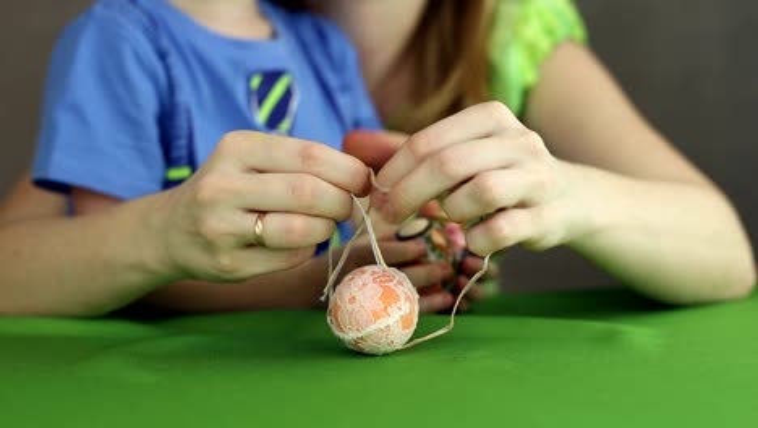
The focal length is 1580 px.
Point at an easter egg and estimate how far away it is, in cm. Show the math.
Location: (374, 310)
Edges: (332, 331), (415, 289)
Size in the image = sqrt((415 - 332)^2 + (331 - 289)^2) = 93 px
Actual size ≈ 4.2 cm
Distance from the camera = focal length * actual size / size in the image = 1580 * 4.2 / 93 = 71.4 cm
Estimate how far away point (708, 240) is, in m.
0.927
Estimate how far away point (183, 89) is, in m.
0.966
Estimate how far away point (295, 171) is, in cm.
71.6
